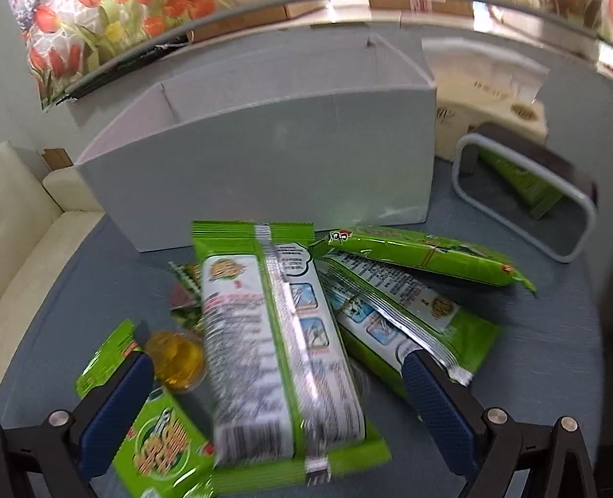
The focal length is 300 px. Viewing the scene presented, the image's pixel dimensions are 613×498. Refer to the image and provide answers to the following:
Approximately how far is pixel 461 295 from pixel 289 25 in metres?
0.466

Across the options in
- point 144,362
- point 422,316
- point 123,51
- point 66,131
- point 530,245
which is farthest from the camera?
point 66,131

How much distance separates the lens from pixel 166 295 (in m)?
0.237

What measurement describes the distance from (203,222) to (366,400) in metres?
0.147

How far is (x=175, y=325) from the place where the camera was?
216mm

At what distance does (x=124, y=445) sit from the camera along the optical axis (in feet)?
0.451

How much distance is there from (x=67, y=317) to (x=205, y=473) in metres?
0.236

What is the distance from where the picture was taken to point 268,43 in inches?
16.47

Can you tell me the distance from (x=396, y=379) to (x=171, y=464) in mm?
144

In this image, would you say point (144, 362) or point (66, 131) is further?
point (66, 131)

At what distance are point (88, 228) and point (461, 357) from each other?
1.054 metres

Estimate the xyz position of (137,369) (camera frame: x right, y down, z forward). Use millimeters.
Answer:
(-58, 42, 86)

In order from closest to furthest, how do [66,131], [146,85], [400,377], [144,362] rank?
[144,362] < [400,377] < [146,85] < [66,131]

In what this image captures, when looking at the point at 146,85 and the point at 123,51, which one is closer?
the point at 123,51

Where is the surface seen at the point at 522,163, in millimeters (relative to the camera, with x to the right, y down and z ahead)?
(166, -66, 177)

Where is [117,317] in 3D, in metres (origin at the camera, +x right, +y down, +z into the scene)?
(-0.173, 0.061, 0.230)

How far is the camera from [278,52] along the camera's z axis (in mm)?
307

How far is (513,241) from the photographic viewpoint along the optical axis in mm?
212

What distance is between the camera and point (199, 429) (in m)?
0.160

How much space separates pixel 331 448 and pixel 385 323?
0.085 meters

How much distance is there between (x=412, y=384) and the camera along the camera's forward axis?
0.323ft

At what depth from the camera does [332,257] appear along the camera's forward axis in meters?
0.210

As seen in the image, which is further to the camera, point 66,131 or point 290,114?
point 66,131
